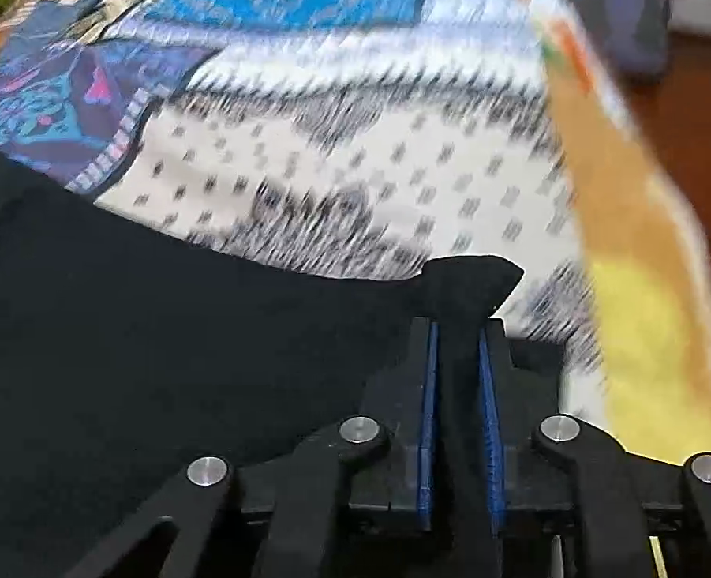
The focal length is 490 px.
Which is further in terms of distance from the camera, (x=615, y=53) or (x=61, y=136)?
(x=615, y=53)

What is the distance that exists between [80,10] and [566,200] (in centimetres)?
62.9

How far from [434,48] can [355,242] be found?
179 mm

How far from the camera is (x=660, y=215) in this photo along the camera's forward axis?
0.229 meters

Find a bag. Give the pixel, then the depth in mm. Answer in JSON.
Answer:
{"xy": [631, 8], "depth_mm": 1013}

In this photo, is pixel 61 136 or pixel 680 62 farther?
pixel 680 62

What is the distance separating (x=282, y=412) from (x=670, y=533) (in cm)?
11.2

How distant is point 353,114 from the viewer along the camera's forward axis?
0.883ft

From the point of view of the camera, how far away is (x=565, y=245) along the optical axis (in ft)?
0.684

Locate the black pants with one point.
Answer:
[473, 286]

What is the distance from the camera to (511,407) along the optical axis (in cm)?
8.8

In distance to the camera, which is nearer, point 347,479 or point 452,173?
point 347,479

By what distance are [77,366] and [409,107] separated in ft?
0.715

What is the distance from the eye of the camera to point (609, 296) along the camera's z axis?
195 millimetres

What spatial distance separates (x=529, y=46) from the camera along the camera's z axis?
0.300 metres

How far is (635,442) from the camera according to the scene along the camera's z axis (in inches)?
5.97

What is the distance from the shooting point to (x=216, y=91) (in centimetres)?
29.6

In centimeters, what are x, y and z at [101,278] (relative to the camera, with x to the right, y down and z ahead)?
(-10.0, -0.1, 17.2)

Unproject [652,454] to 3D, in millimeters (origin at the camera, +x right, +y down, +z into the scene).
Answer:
(104, 65, 147)
